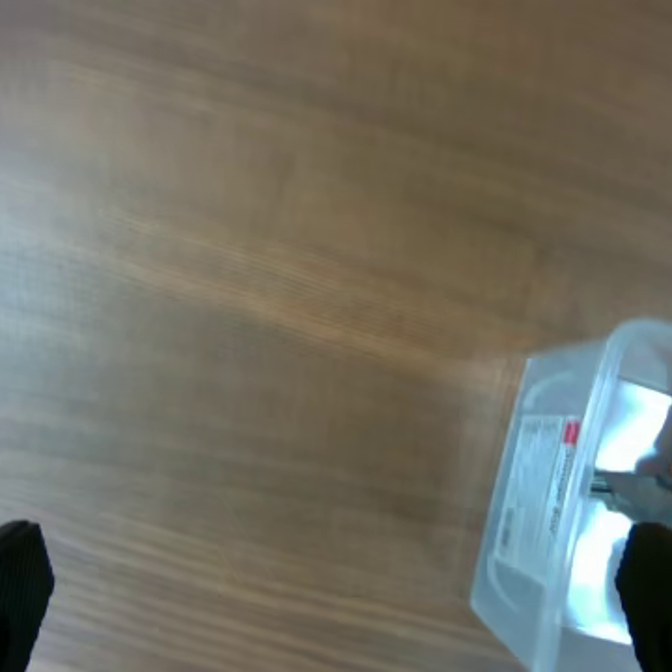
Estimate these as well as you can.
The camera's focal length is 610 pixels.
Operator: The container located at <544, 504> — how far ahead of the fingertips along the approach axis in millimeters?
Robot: The forward offset of the container located at <544, 504> from the gripper's fingertips along the tool axis is 156mm.
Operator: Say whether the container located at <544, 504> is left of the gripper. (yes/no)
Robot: no
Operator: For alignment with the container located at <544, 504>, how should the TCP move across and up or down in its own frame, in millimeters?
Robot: To center the container located at <544, 504> on the tool axis, the gripper moves 100mm to the right and 129mm down.
